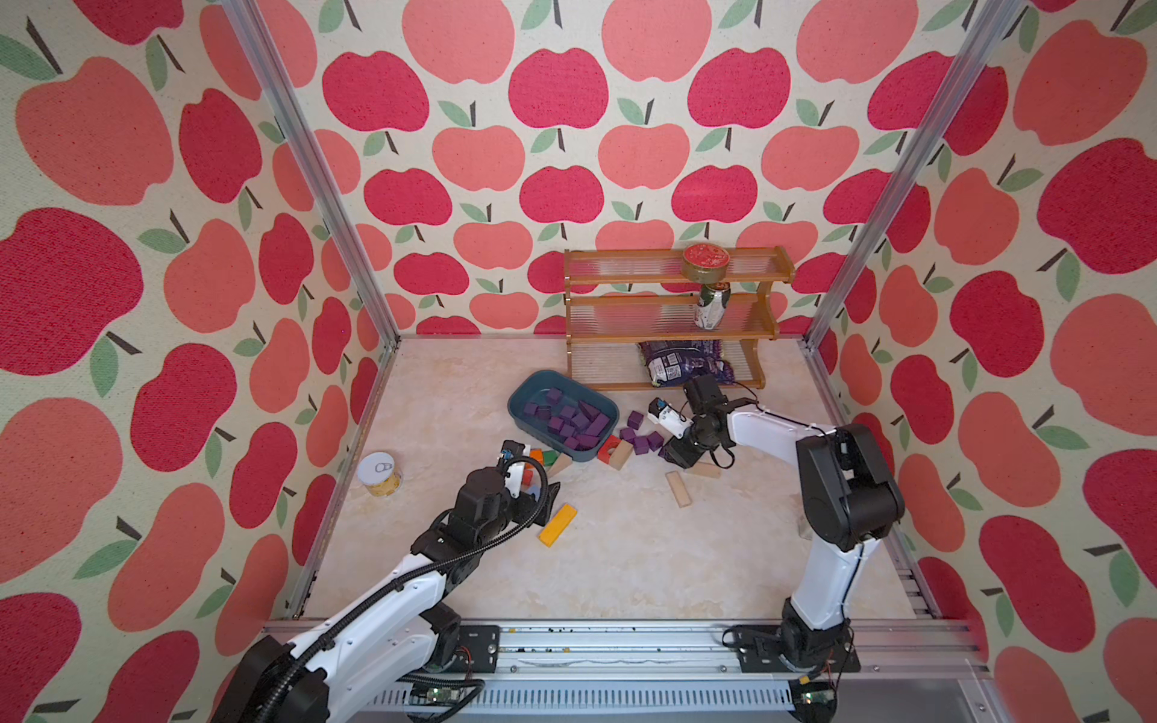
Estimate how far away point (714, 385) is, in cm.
82.5
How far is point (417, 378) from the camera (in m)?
1.15
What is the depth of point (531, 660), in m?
0.75
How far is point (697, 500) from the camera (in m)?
0.93
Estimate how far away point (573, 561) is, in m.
0.85
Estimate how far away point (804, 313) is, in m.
1.21
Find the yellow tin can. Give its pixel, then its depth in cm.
(377, 470), 91.0 cm
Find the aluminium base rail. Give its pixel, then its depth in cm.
(520, 669), 75.0 cm
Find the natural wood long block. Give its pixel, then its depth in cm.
(674, 480), 94.9 cm
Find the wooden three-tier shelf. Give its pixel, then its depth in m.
(635, 318), 1.216 m
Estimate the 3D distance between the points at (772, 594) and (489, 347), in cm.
88.3
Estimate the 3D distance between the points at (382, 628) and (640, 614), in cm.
47.0
